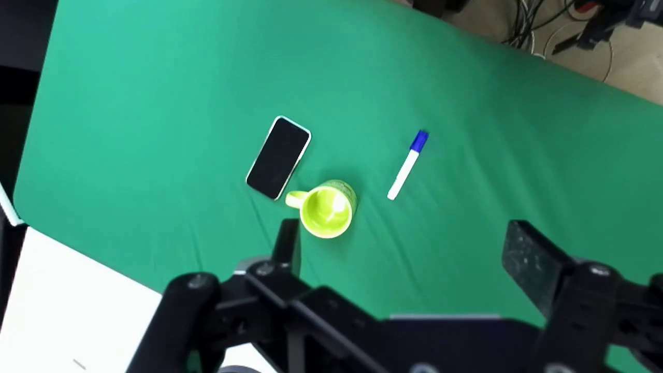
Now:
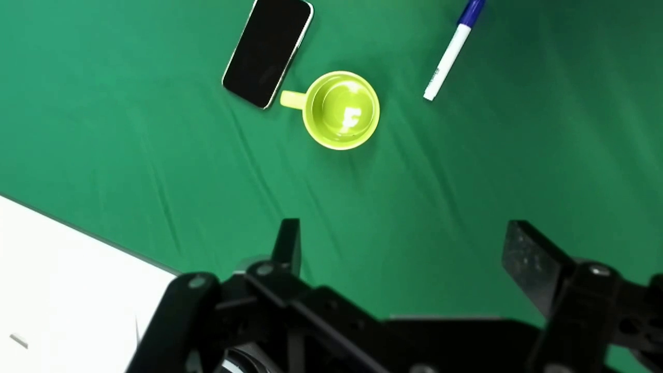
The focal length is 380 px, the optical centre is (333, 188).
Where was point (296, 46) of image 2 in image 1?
[299, 158]
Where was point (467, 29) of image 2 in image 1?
[416, 153]
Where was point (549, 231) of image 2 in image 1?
[481, 295]
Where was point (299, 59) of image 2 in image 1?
[300, 167]
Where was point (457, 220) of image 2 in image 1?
[414, 284]
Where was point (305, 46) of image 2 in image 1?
[305, 158]
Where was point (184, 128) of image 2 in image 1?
[217, 210]
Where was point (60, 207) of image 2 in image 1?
[122, 263]
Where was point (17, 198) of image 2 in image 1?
[91, 255]
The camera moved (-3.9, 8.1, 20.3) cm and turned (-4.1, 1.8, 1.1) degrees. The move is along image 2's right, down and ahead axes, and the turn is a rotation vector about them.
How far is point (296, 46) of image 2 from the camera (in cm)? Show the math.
Same point in image 1: (299, 158)
Lens distortion: small
With the camera's turn undone = (299, 158) rotated by (4.1, -1.8, -1.1) degrees = (286, 131)
Shift in y = 131 - 46 = 85 px
Pixels from centre = 131 - 188 = -57 px
Depth = (focal length · move down - pixels from centre · move ahead) / shift = (380 · 8.1 - (-57) · 20.3) / 85 = (3078 - (-1157.1)) / 85 = 4235.1 / 85 = 49.8 cm
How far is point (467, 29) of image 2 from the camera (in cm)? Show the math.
Same point in image 1: (416, 153)
Lens distortion: small
With the camera's turn undone = (416, 153) rotated by (4.1, -1.8, -1.1) degrees = (403, 124)
Shift in y = 124 - 29 = 95 px
Pixels from centre = 124 - 188 = -64 px
Depth = (focal length · move down - pixels from centre · move ahead) / shift = (380 · 8.1 - (-64) · 20.3) / 95 = (3078 - (-1299.2)) / 95 = 4377.2 / 95 = 46.1 cm
